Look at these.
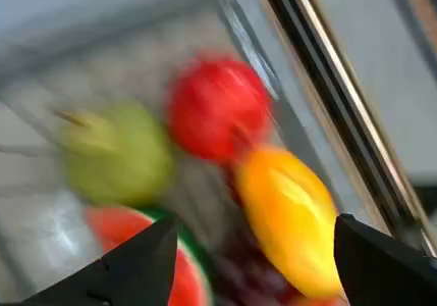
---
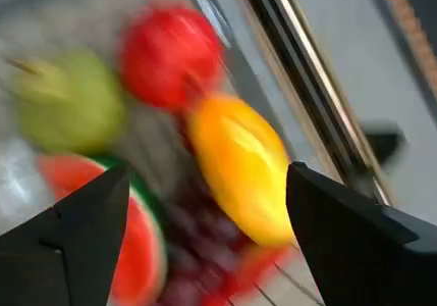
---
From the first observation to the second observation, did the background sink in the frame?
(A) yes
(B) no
B
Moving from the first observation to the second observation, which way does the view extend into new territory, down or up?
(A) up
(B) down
B
